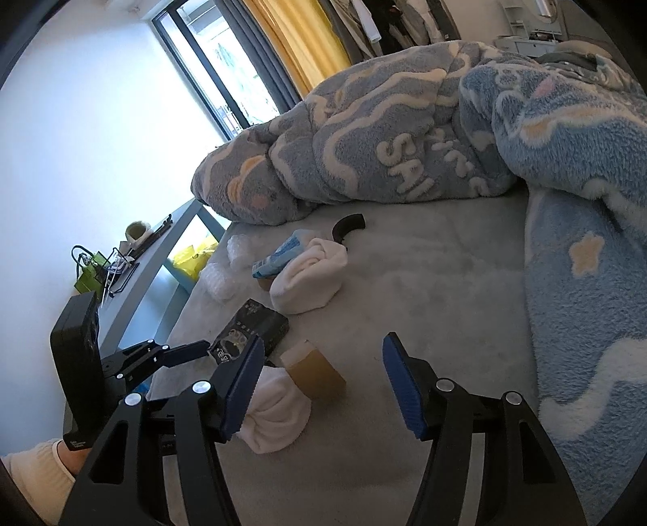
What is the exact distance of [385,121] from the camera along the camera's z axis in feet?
0.82

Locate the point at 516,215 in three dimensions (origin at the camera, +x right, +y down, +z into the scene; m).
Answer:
(0.210, -0.063, 0.205)

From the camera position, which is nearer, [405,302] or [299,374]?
[299,374]

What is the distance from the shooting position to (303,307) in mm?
226

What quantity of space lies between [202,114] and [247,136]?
2139 mm

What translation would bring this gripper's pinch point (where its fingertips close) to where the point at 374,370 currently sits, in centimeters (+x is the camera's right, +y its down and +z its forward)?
(3.5, 3.2, 3.5)

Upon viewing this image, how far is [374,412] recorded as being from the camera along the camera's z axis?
0.14m

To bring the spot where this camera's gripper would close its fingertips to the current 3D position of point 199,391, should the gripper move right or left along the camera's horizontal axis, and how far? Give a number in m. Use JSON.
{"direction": "left", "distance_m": 0.042}

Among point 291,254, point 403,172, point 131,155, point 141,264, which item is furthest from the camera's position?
point 131,155

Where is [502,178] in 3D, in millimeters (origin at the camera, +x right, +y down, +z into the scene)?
(211, -112, 220)

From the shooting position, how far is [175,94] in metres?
1.41

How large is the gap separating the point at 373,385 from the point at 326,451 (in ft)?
0.18

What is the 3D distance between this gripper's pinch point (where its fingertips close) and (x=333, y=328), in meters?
0.08

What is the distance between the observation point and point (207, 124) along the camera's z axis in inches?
71.20

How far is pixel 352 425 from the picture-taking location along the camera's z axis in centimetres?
14.1

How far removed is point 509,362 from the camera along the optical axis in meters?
0.12

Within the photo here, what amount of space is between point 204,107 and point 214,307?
7.891 ft

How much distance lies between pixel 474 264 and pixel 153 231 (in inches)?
37.88

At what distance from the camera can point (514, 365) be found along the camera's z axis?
0.12 m

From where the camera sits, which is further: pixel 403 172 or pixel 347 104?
pixel 347 104

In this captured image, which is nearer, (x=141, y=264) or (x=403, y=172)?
(x=403, y=172)

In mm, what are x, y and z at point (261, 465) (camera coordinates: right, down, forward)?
(-44, 139, 136)

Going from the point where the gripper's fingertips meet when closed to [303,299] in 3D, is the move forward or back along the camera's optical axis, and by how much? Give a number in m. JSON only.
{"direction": "forward", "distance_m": 0.088}

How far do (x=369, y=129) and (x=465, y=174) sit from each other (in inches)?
4.98

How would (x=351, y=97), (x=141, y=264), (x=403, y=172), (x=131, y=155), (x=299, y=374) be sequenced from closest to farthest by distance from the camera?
(x=299, y=374)
(x=403, y=172)
(x=351, y=97)
(x=141, y=264)
(x=131, y=155)

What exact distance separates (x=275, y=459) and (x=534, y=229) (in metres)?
0.27

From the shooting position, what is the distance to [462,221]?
0.24m
